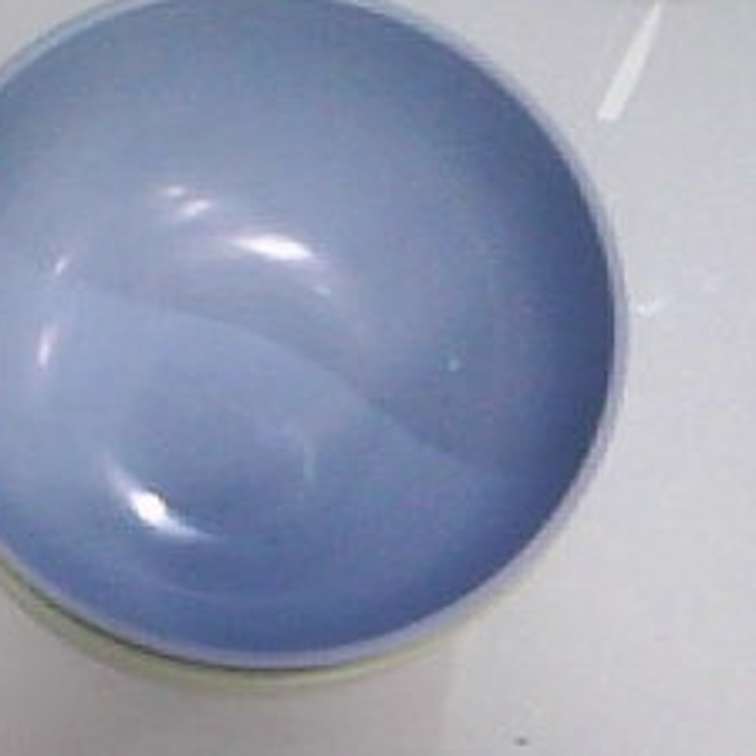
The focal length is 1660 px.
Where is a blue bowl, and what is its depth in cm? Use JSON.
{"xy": [254, 291], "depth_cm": 37.0}
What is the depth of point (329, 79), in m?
0.327
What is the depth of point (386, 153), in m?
0.336
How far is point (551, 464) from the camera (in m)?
0.321
